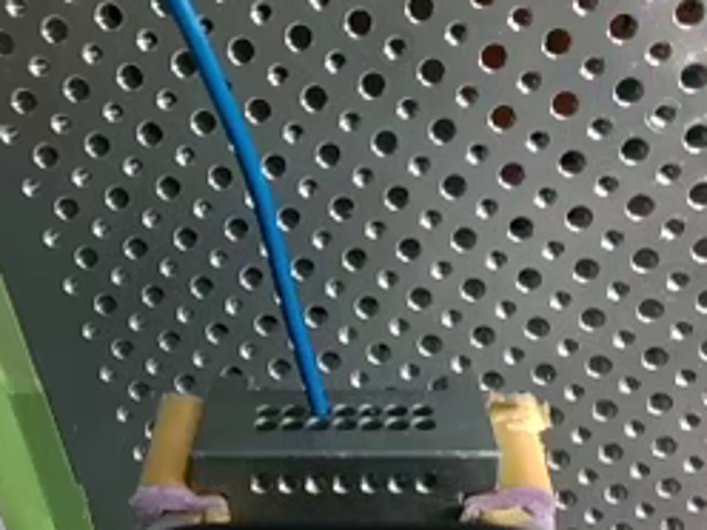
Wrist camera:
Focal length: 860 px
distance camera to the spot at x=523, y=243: 306 millimeters
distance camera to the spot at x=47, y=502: 374 millimeters
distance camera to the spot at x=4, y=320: 338 millimeters
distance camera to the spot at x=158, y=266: 321 millimeters
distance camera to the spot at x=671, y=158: 289 millimeters
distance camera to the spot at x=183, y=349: 335 millimeters
